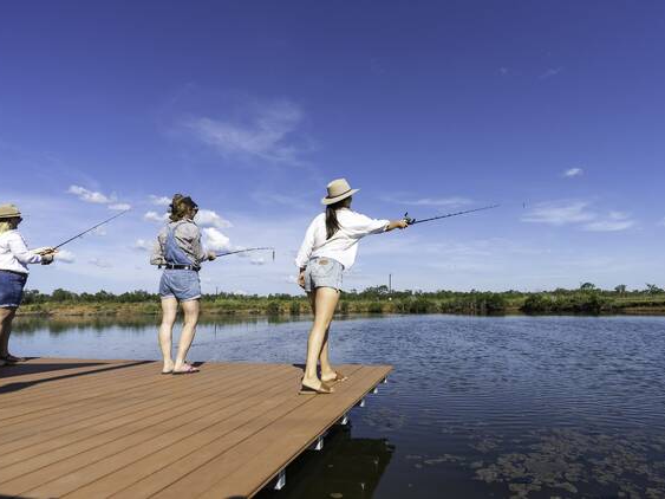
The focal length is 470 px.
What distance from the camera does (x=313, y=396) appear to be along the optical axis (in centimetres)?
445

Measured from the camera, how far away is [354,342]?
15.3 meters

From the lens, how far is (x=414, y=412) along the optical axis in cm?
565

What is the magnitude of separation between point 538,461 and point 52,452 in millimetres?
3509

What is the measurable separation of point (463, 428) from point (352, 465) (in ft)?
5.08

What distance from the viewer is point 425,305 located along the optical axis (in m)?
49.7

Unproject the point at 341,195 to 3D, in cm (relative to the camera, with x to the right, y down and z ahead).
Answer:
(10, -52, 460)

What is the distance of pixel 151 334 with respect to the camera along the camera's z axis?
21278 mm

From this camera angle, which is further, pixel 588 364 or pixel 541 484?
pixel 588 364

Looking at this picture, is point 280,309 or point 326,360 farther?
point 280,309

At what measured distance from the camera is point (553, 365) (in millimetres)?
9252

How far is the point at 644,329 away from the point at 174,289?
20167 millimetres

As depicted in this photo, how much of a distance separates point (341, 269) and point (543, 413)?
3164 mm

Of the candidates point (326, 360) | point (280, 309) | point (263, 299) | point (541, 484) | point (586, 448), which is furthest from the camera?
point (263, 299)

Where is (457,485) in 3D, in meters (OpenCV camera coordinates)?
(0.91, 1.71, 3.34)

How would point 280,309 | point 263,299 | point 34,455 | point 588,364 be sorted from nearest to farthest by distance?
point 34,455
point 588,364
point 280,309
point 263,299

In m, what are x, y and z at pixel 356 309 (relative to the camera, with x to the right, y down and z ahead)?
(2.76, 6.78, 53.20)

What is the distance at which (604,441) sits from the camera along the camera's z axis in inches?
170

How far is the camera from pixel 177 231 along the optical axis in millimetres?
5728

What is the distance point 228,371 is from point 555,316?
108 ft

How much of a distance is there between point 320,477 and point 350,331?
16.6 m

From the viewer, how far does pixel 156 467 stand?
251cm

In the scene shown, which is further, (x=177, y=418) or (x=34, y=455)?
(x=177, y=418)
